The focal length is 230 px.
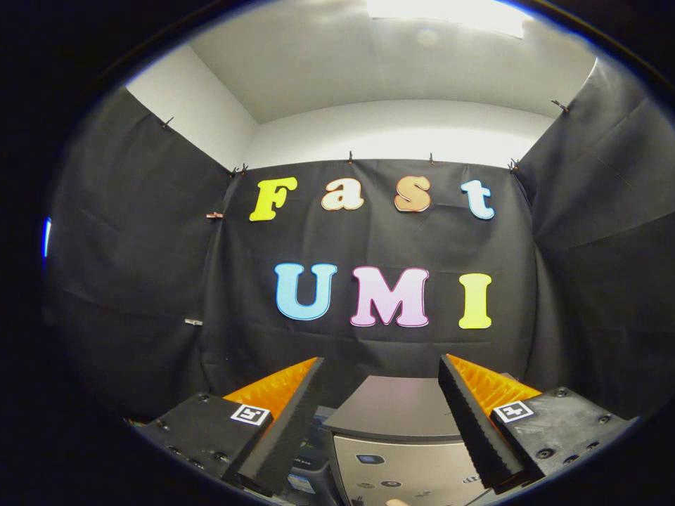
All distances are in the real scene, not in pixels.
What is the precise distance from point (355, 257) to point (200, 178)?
1.126 metres

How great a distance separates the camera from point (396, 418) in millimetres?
281

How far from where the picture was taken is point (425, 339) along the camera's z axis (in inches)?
35.02

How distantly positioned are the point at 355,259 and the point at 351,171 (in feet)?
2.076

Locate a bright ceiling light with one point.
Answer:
(445, 14)

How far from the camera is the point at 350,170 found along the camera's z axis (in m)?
1.312

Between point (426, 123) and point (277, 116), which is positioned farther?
point (277, 116)

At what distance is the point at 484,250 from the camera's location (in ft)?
3.153

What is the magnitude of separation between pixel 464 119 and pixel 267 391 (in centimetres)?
216.4

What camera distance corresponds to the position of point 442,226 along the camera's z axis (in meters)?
1.060

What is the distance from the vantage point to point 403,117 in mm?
1545

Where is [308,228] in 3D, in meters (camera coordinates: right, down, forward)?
(-0.157, -0.150, 1.205)

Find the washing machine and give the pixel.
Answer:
(392, 450)

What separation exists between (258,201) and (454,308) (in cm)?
129.0

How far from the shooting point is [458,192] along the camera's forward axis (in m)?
1.101

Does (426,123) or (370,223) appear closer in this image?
(370,223)

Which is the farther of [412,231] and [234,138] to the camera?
[234,138]

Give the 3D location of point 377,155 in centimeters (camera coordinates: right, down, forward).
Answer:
(24.2, -75.9, 141.5)

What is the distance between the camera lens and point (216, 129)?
4.908 ft
